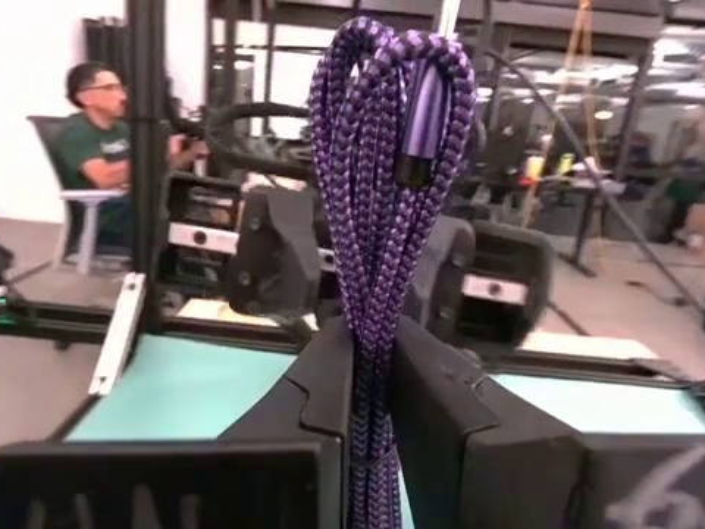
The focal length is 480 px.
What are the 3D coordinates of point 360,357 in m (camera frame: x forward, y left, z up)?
(0.093, -0.001, -0.018)

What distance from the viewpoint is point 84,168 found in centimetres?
181.1

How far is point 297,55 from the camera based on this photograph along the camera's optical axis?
3.522m

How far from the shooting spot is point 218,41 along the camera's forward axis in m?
3.355

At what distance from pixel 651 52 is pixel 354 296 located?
4.861 metres

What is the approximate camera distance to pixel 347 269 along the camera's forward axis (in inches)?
3.73

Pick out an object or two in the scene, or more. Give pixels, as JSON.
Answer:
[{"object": "purple-blue cable", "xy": [378, 191]}]

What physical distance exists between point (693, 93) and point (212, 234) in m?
5.005

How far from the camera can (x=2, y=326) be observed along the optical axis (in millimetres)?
603

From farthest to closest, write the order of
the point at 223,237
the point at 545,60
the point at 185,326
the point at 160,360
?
the point at 545,60, the point at 185,326, the point at 160,360, the point at 223,237

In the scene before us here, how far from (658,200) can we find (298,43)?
3384 millimetres

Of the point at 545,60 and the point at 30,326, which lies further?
the point at 545,60

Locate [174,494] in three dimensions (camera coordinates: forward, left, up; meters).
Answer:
(0.035, 0.013, -0.017)

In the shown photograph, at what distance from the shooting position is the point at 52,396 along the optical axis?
70.96 inches

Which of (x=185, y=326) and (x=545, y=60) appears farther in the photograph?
(x=545, y=60)

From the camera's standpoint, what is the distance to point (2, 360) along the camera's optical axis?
6.511ft

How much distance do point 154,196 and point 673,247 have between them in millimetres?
4859

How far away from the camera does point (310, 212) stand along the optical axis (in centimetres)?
20.4
